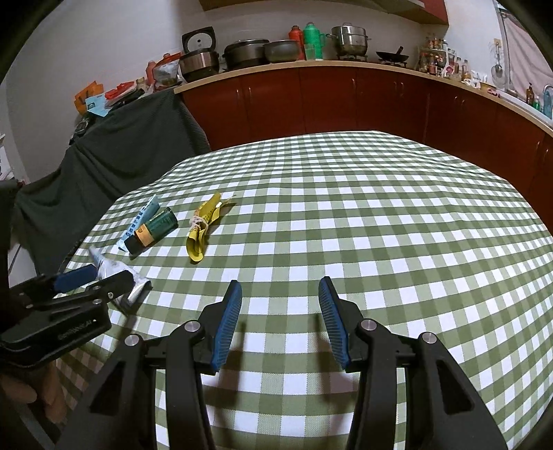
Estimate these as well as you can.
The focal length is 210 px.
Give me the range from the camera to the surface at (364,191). 0.235 meters
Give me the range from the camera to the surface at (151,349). 0.063 meters
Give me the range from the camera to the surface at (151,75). 1.012 meters
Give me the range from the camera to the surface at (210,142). 1.180 meters
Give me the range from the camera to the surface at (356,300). 0.141 meters
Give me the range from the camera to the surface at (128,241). 0.196 meters
